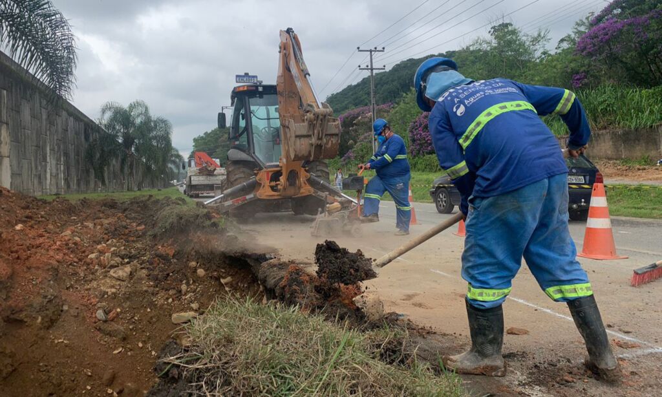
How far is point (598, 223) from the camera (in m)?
5.848
